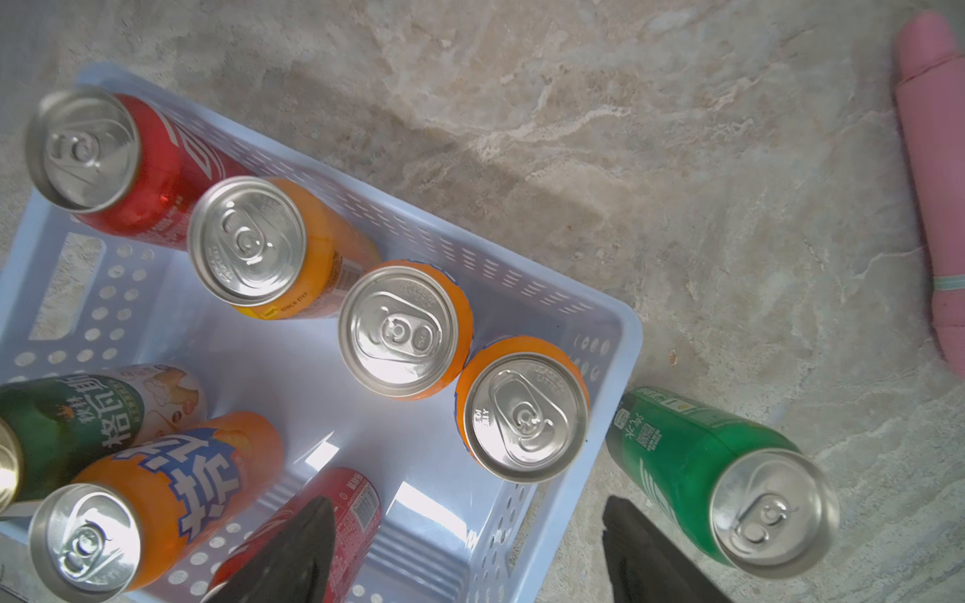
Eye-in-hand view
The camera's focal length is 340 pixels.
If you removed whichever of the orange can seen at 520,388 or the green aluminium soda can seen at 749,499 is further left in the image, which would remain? the green aluminium soda can
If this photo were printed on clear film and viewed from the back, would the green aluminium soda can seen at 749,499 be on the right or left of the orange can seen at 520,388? left
